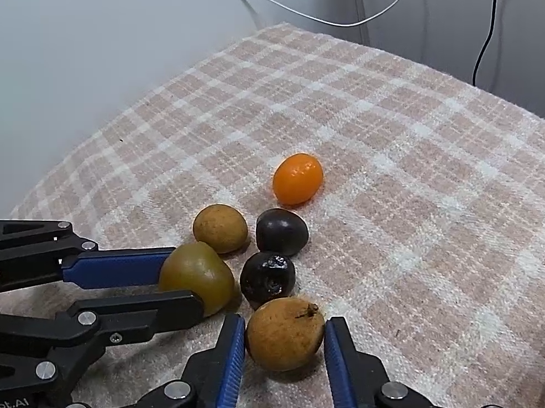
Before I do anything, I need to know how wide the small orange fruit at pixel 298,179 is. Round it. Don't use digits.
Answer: three centimetres
